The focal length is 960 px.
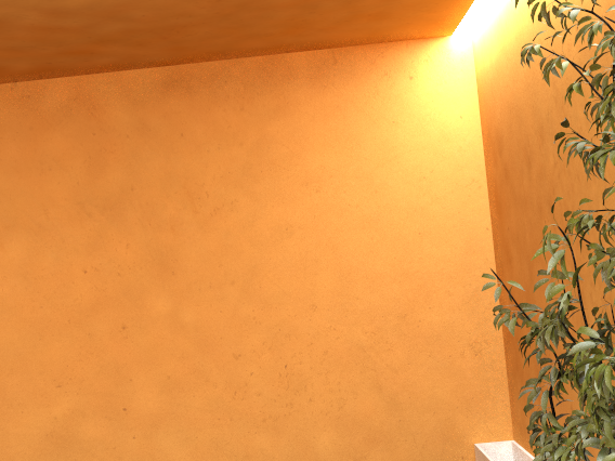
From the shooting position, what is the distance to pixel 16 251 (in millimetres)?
6138

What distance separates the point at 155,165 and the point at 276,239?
0.92 meters

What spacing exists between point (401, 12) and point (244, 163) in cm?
141

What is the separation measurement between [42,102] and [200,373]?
204cm

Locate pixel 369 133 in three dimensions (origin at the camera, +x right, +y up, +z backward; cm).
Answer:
(40, 62, -618)

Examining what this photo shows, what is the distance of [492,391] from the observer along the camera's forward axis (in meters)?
6.13

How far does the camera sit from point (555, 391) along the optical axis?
320 centimetres

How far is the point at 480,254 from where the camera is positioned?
6.16 metres

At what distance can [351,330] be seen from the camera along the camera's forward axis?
6.14m

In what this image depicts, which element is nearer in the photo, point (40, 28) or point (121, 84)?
point (40, 28)

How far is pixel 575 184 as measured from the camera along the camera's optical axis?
168 inches

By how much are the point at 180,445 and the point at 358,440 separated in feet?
3.75

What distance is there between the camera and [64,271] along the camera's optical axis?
6137 millimetres

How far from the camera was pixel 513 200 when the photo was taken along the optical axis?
5470 millimetres

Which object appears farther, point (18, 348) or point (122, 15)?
point (18, 348)

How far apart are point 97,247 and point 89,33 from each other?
60.7 inches

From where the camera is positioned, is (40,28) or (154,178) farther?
(154,178)

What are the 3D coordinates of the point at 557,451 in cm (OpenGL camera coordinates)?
(79, -70, -307)

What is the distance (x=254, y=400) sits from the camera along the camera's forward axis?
6117 mm

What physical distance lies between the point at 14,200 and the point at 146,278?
100cm

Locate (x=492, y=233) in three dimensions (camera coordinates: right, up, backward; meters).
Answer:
(1.17, -0.02, -6.16)
